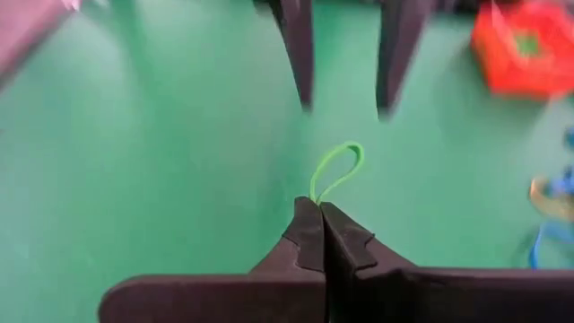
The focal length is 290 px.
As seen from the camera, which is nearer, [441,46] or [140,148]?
[140,148]

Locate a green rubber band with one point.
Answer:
(338, 169)

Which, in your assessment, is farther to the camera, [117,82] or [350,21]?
[350,21]

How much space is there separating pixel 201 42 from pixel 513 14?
0.47 meters

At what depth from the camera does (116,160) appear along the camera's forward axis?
266 mm

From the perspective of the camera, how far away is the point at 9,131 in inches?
10.65

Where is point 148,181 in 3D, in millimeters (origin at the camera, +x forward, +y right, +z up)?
(259, -127, -18)

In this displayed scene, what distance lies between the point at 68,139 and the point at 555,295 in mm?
341

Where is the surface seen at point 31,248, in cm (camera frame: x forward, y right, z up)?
(21.8, -19.6, -6.5)

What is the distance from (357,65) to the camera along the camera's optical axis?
0.38 meters

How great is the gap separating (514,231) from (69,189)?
15.88 inches

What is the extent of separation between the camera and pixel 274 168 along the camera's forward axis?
11.08 inches

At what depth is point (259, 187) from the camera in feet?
0.88

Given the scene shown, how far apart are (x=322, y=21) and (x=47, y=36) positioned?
0.35 metres

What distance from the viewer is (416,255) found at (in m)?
0.25

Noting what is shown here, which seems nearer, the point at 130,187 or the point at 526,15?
the point at 130,187

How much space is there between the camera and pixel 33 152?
262 millimetres

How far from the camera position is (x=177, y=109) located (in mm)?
306
